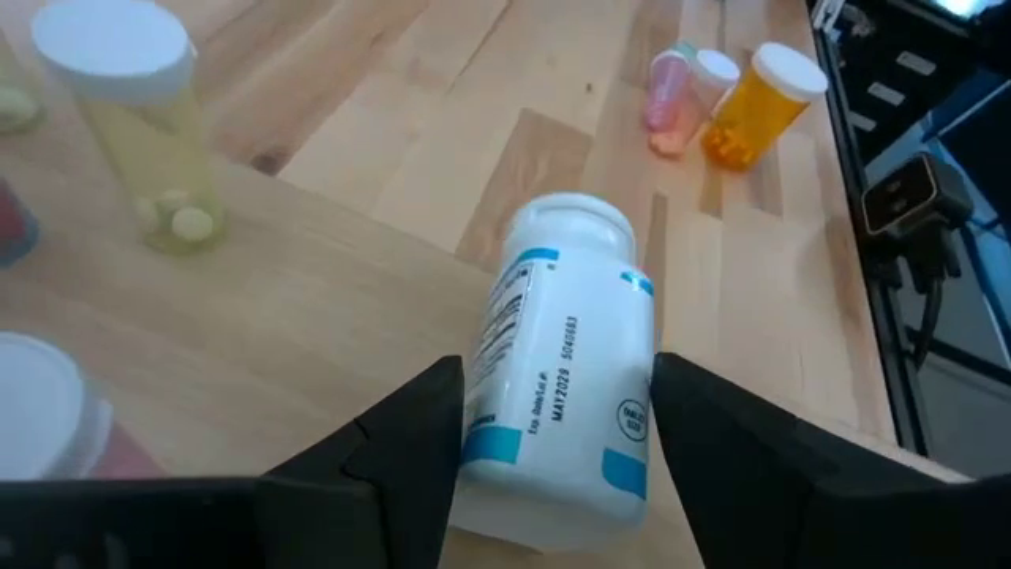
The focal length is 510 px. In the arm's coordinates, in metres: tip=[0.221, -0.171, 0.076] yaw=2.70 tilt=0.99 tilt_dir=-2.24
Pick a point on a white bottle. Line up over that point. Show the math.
White bottle: pixel (553, 471)
Spot straight below the gripper: (558, 378)
Offset right in the image: about -0.004 m
Offset up in the image: about -0.022 m
Image right, in the arm's axes = (cos(yaw), sin(yaw)) = (cos(2.70), sin(2.70)) = (-0.904, 0.427)
Image up, in the arm's axes = (-sin(yaw), cos(yaw)) = (-0.427, -0.904)
Move = offset right * image right + offset up * image up = -0.004 * (-0.904, 0.427) + (-0.022) * (-0.427, -0.904) = (0.013, 0.018) m
New position = tip + move = (0.221, -0.171) + (0.013, 0.018) = (0.234, -0.153) m
Length of the move = sqrt(0.013^2 + 0.018^2) = 0.022 m
Lined up to begin with (within 0.02 m)? 0.022 >= 0.02, so no
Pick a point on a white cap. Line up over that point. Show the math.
White cap: pixel (114, 48)
Spot straight below the gripper: (558, 378)
Offset right in the image: about -0.099 m
Offset up in the image: about 0.052 m
Image right, in the arm's axes = (cos(yaw), sin(yaw)) = (cos(2.70), sin(2.70)) = (-0.904, 0.427)
Image up, in the arm's axes = (-sin(yaw), cos(yaw)) = (-0.427, -0.904)
Move = offset right * image right + offset up * image up = -0.099 * (-0.904, 0.427) + 0.052 * (-0.427, -0.904) = (0.067, -0.089) m
New position = tip + move = (0.221, -0.171) + (0.067, -0.089) = (0.288, -0.260) m
Length of the move = sqrt(0.067^2 + (-0.089)^2) = 0.111 m
Lined up to begin with (within 0.02 m)? 0.111 >= 0.02, so no
